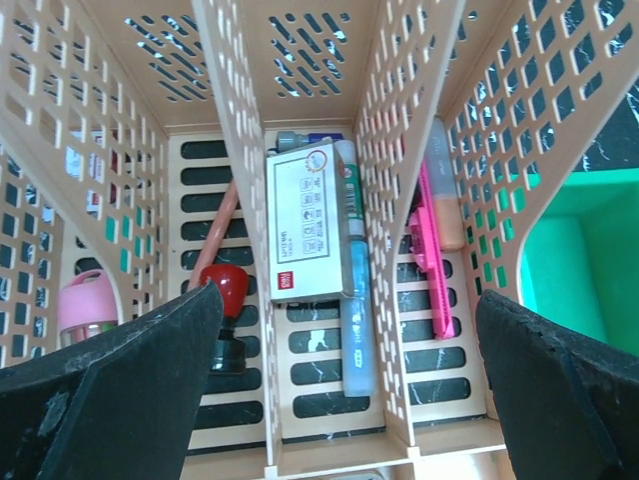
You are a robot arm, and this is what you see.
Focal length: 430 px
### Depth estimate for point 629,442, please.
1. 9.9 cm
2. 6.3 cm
2

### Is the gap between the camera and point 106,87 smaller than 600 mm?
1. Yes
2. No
1

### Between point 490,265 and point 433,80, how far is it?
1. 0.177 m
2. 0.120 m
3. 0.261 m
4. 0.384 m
1

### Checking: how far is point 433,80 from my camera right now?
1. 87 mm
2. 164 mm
2

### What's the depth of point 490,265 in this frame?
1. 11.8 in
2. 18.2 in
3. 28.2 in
1

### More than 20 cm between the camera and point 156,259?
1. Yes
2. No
1

